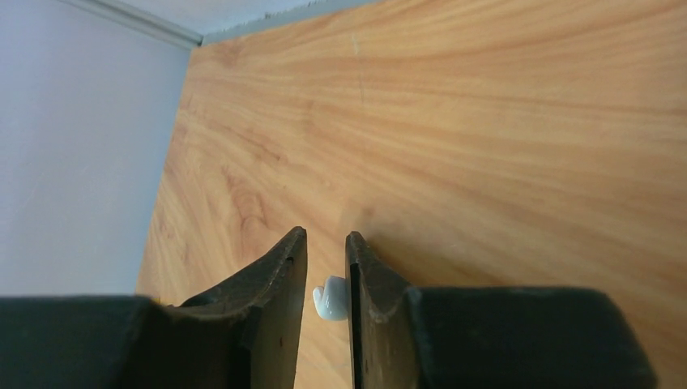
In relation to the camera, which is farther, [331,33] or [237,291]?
[331,33]

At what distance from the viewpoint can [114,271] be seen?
68.8cm

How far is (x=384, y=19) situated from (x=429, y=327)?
6.53 inches

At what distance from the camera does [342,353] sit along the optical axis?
150mm

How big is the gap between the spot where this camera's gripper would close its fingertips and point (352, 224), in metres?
0.016

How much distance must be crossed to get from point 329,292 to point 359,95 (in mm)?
95

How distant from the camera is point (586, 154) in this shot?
0.088m

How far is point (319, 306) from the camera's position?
14.6cm

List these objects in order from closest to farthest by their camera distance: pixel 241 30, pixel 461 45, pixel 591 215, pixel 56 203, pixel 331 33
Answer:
pixel 591 215 < pixel 461 45 < pixel 331 33 < pixel 241 30 < pixel 56 203

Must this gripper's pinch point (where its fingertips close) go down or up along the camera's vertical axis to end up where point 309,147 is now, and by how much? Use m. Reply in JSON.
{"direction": "up", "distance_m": 0.044}

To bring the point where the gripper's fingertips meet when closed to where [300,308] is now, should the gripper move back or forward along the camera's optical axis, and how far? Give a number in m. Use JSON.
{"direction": "back", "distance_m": 0.021}

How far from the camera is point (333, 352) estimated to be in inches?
6.08

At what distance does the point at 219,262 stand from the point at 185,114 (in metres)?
0.327

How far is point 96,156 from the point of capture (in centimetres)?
61.3

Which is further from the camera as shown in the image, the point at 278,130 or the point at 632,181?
the point at 278,130

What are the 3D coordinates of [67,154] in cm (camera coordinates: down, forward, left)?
(-6.5, 59.1, 46.8)

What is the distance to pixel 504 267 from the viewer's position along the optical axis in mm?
100

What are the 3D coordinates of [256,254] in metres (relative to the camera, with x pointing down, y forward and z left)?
(0.042, 0.236, 0.057)

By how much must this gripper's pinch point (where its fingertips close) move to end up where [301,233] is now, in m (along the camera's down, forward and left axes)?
(-0.001, -0.010, 0.009)

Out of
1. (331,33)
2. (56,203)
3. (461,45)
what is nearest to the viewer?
(461,45)

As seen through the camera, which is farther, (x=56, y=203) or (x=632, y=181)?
(x=56, y=203)

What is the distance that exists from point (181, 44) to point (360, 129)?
1.916ft

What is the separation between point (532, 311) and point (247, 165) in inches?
10.41

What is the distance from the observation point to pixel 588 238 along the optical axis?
0.085 meters

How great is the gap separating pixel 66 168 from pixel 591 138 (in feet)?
2.433

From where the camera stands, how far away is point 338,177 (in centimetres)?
17.5

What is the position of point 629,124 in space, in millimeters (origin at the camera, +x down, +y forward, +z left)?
(-16, 82, -69)
